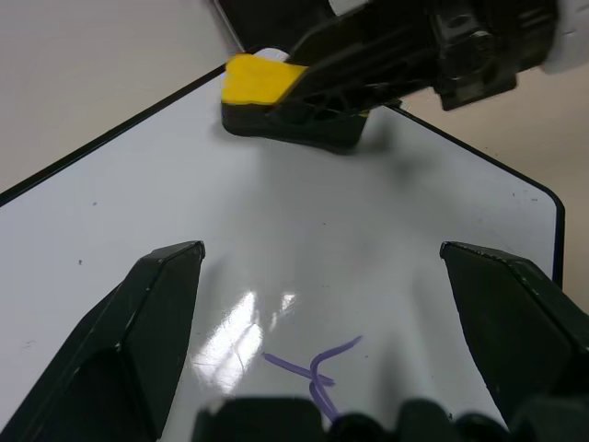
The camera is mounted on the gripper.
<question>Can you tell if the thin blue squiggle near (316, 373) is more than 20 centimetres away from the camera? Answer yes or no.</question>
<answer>no</answer>
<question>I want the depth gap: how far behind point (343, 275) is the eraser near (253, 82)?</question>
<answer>2.2 centimetres</answer>
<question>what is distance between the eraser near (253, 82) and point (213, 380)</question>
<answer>12.1 centimetres</answer>
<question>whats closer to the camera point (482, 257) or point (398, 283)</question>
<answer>point (482, 257)</answer>
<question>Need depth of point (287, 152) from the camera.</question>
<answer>17.3 centimetres</answer>
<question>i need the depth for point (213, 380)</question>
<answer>10.7 centimetres</answer>
